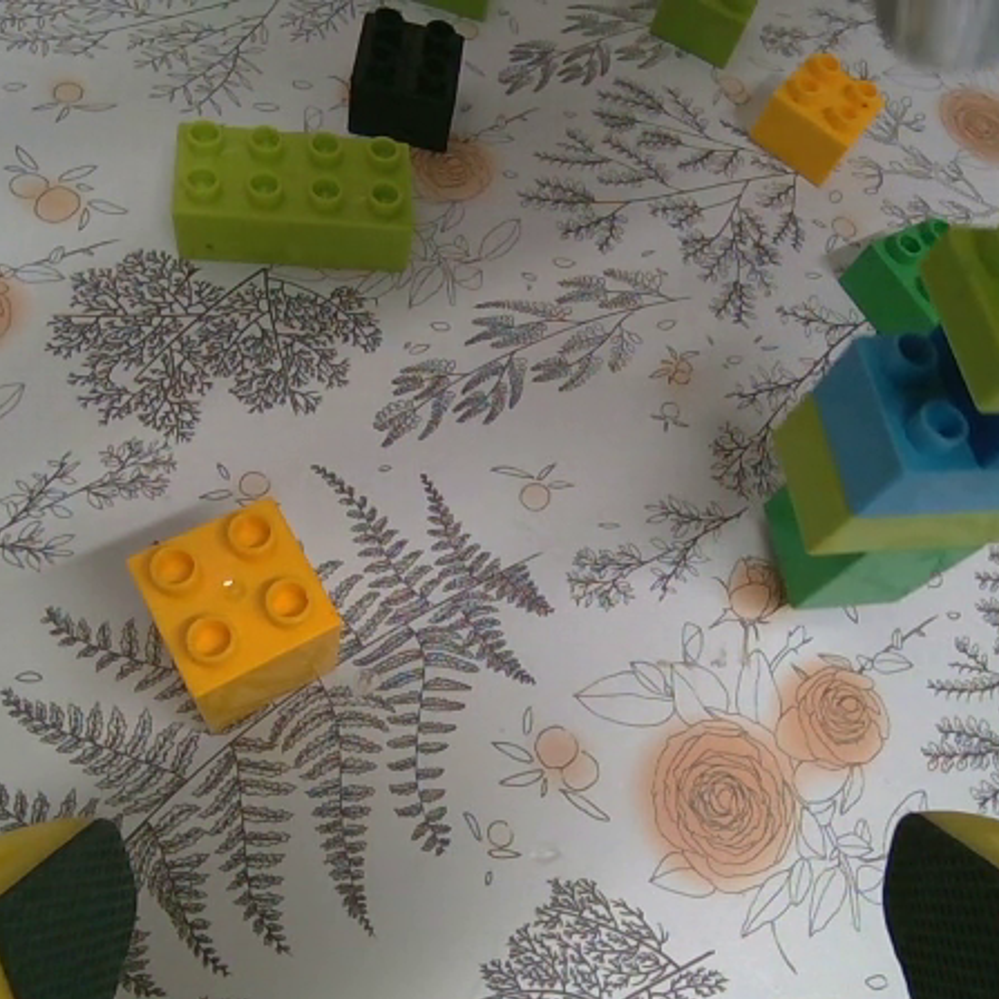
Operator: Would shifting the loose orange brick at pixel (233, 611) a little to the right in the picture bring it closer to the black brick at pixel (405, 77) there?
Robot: Yes.
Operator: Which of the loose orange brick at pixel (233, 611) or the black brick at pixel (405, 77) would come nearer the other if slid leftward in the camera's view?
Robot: The black brick.
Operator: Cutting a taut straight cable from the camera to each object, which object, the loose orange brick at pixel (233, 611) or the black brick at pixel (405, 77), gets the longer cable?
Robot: The black brick.
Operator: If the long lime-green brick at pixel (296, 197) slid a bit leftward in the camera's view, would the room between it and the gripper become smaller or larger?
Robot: Larger.
